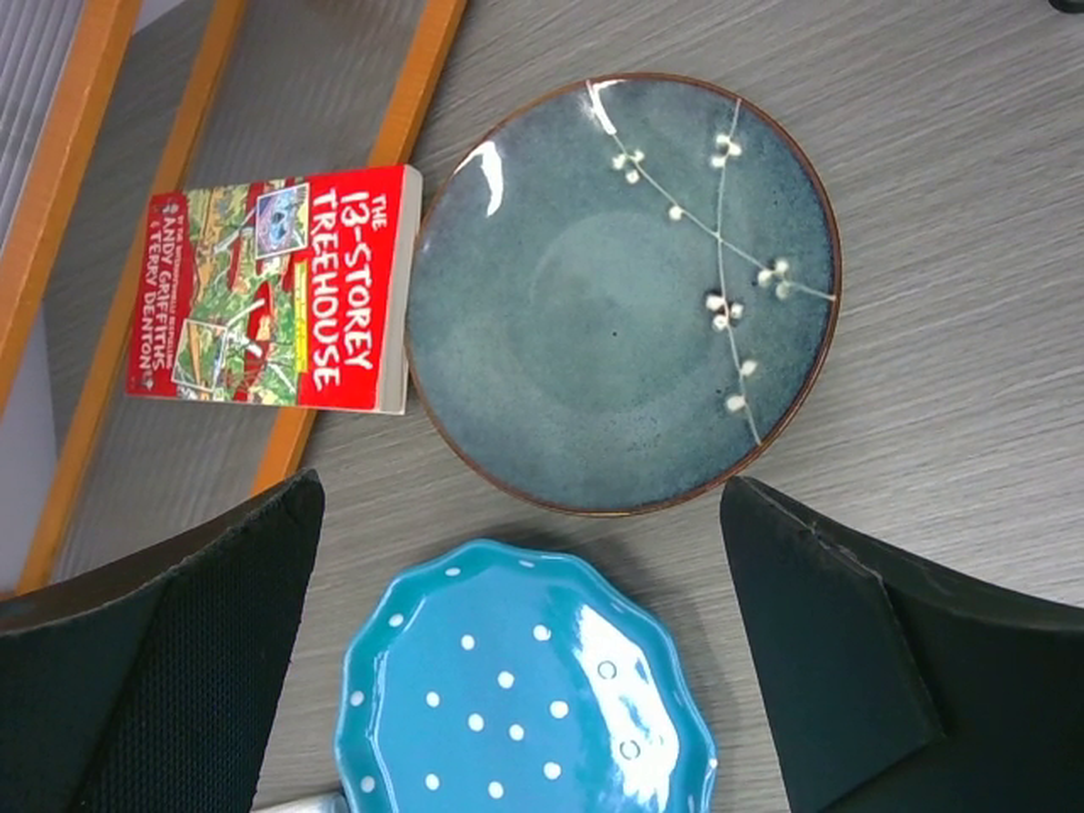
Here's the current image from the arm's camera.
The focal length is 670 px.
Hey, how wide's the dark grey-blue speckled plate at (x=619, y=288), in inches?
Approx. 8.2in
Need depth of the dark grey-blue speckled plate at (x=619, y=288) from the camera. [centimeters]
Approx. 33.0cm
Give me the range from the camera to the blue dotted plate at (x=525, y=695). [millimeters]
Approx. 326mm
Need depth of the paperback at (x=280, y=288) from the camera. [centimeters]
Approx. 36.5cm
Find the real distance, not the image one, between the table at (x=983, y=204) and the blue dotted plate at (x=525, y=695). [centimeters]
Approx. 30.4cm
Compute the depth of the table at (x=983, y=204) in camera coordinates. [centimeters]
Approx. 28.0cm
